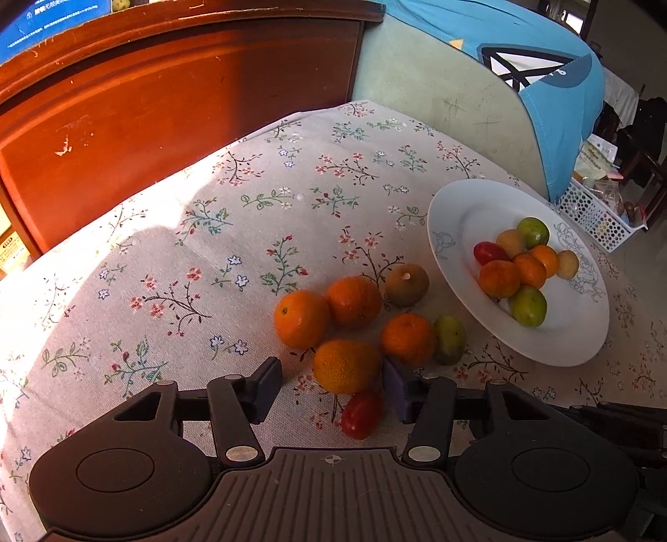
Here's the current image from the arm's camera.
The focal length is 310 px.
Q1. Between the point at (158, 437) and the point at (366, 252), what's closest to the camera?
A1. Depth-wise, of the point at (158, 437) and the point at (366, 252), the nearer is the point at (158, 437).

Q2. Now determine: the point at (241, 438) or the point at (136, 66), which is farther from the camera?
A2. Of the two, the point at (241, 438) and the point at (136, 66), the farther is the point at (136, 66).

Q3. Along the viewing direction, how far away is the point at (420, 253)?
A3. From the look of it, the point at (420, 253) is 23.4 cm from the camera.

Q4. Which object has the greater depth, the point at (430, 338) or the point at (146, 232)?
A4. Looking at the point at (430, 338) and the point at (146, 232), the one further back is the point at (146, 232).

